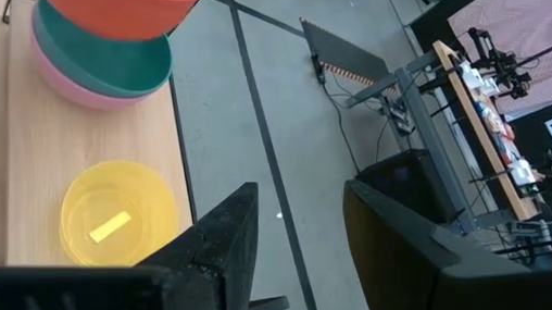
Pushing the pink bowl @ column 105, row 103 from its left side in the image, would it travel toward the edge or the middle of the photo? The middle.
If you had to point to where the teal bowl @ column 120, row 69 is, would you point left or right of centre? Left.
